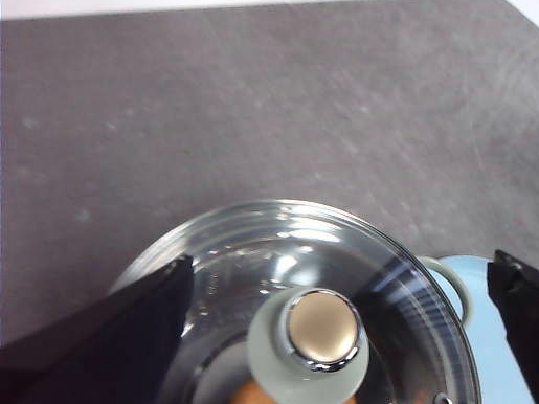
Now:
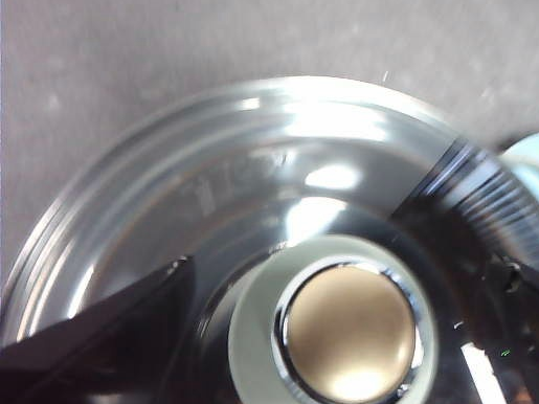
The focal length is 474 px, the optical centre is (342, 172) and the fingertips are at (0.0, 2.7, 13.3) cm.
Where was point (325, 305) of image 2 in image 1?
[310, 310]
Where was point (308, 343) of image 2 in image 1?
[299, 328]
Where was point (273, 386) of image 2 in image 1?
[277, 362]
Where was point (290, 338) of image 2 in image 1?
[290, 324]
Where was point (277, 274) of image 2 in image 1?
[280, 302]
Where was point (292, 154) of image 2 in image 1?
[279, 250]
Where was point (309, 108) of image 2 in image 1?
[293, 219]
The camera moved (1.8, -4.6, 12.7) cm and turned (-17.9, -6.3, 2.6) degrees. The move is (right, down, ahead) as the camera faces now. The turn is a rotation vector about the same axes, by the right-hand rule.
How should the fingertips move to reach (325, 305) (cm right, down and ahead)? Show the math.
Same point in image 1: (310, 310)
Lens distortion: small
Corrected for the turn = (310, 310) rotated by (17.9, 6.3, -2.6) degrees = (366, 158)
Disparity in y = 158 - 305 = -147 px
Pixels from centre = 158 - 172 = -14 px
Depth = (focal length * move down - pixels from centre * move ahead) / disparity = (474 * (-4.6) - (-14) * 12.7) / (-147) = (-2180.4 - (-177.8)) / (-147) = -2002.6 / (-147) = 13.6 cm
Right of the camera = (x - centre x) * depth / focal length = (325 - 342) * 13.6 / 474 = -0.5 cm
Down from the camera = (y - centre y) * depth / focal length = (305 - 172) * 13.6 / 474 = 3.8 cm
Offset = (right, down, depth) - fingertips = (-0.5, 3.8, 13.6) - (0.0, 2.7, 13.3) = (-0.5, 1.1, 0.3) cm
Would closing now pinch that exact spot? maybe
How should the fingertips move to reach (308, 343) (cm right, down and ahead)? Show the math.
Same point in image 1: (299, 328)
Lens distortion: small
Corrected for the turn = (299, 328) rotated by (17.9, 6.3, -2.6) degrees = (356, 175)
Disparity in y = 175 - 343 = -168 px
Pixels from centre = 175 - 172 = 3 px
Depth = (focal length * move down - pixels from centre * move ahead) / disparity = (474 * (-4.6) - 3 * 12.7) / (-168) = (-2180.4 - 38.1) / (-168) = -2218.5 / (-168) = 13.2 cm
Right of the camera = (x - centre x) * depth / focal length = (308 - 342) * 13.2 / 474 = -0.9 cm
Down from the camera = (y - centre y) * depth / focal length = (343 - 172) * 13.2 / 474 = 4.8 cm
Offset = (right, down, depth) - fingertips = (-0.9, 4.8, 13.2) - (0.0, 2.7, 13.3) = (-0.9, 2.1, -0.1) cm
Would closing now pinch that exact spot? no
